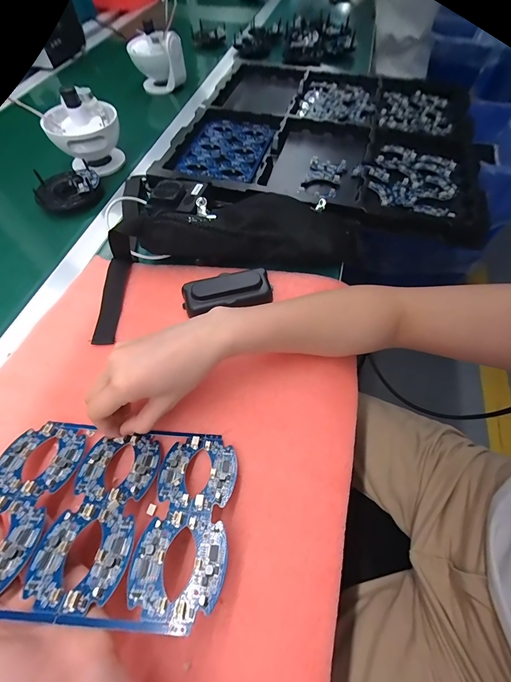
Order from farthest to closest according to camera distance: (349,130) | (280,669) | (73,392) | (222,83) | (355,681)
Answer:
(222,83) → (349,130) → (355,681) → (73,392) → (280,669)

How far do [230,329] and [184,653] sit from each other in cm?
24.2

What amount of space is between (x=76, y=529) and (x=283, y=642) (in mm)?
175

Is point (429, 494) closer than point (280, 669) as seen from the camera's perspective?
No

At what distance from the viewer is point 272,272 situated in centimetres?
40.0

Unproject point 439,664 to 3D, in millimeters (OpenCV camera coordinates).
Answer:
(213, 375, 344)

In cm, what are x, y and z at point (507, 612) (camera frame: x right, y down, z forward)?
(25.8, 27.8, 30.4)

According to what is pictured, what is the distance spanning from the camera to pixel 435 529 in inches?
15.93

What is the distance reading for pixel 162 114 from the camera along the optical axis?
75.5cm

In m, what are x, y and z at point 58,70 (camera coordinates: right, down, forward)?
(-0.524, -0.717, 0.790)

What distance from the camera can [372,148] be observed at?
536mm

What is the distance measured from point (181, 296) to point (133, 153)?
0.716 metres

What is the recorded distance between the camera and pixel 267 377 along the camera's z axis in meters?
0.316

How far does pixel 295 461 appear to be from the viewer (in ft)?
0.920

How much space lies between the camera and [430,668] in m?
0.345

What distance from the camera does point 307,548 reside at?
25.0cm

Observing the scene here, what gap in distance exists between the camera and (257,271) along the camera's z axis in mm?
366

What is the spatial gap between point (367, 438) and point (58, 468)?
0.441m

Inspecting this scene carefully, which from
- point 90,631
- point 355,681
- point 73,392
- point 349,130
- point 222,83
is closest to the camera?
point 90,631

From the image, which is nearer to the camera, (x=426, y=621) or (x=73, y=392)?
(x=73, y=392)

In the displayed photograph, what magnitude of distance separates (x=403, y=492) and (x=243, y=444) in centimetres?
31.8

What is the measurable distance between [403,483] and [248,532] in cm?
31.4
